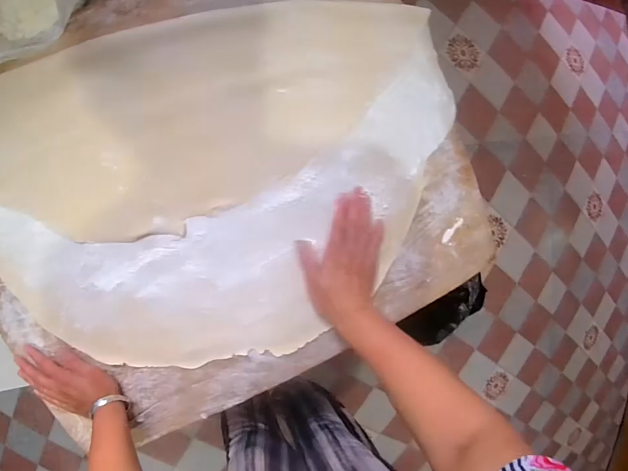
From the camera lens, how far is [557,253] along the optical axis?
4.572 ft

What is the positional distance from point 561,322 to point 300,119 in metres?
1.52

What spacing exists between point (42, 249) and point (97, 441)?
10.20 inches

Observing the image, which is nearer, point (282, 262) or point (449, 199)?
point (282, 262)

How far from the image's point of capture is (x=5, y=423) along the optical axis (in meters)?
0.93

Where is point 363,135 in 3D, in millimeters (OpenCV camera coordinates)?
(67, -136, 531)

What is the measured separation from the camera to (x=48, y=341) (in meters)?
0.46

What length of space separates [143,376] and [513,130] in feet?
4.38

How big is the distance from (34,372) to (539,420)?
6.381 ft

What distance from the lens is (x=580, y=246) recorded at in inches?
56.75

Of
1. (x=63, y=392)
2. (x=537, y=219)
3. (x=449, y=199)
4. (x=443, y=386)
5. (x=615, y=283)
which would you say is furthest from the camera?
(x=615, y=283)

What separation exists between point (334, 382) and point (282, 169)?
2.531 ft

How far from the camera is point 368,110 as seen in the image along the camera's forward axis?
0.53 m

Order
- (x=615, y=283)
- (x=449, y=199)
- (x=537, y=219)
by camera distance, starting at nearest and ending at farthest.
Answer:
(x=449, y=199), (x=537, y=219), (x=615, y=283)

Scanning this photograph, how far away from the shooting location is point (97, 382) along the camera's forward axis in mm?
462

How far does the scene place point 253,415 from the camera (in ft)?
2.55

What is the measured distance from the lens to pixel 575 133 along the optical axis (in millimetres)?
1341

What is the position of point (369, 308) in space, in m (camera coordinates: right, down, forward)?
(0.068, 0.089, 0.484)

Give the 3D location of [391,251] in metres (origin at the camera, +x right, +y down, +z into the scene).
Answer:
(0.110, 0.021, 0.565)

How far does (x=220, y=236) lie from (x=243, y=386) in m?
0.22

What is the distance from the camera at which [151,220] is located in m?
0.47

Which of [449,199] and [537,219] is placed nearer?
[449,199]

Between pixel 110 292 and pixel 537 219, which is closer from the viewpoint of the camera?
pixel 110 292
